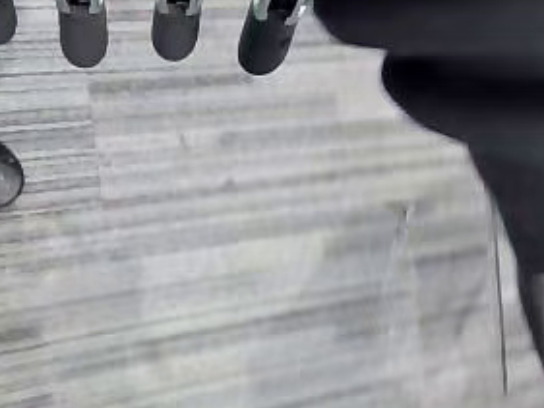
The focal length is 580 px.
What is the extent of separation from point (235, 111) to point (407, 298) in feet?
1.058

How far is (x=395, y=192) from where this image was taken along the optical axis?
2.389ft

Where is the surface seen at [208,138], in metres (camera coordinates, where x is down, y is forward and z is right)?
(-0.069, 0.607, -0.069)

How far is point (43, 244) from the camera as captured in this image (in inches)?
21.35

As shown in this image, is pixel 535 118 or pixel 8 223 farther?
pixel 8 223

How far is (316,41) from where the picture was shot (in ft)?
2.138

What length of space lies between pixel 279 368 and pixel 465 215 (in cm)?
30.8

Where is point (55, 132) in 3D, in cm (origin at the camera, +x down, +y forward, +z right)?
(-6.7, 53.3, -20.9)

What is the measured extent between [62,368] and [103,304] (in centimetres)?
7.0

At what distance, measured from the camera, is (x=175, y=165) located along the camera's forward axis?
594 millimetres

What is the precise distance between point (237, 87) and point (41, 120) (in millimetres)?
207

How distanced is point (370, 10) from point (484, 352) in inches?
32.55

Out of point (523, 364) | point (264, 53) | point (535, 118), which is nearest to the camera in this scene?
point (535, 118)

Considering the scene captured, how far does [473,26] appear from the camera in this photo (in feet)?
0.212

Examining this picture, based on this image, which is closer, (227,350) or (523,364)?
(227,350)

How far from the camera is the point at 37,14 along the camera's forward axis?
0.511 m

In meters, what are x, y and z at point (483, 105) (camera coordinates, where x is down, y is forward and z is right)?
(-0.013, 0.082, 0.028)

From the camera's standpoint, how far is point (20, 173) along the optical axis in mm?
512

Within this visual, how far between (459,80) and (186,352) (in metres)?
0.583

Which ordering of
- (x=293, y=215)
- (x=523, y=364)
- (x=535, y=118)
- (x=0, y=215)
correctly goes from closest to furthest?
(x=535, y=118), (x=0, y=215), (x=293, y=215), (x=523, y=364)

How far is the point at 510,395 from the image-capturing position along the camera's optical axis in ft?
2.809

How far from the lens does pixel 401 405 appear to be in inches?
30.29

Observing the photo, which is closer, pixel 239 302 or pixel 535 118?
pixel 535 118
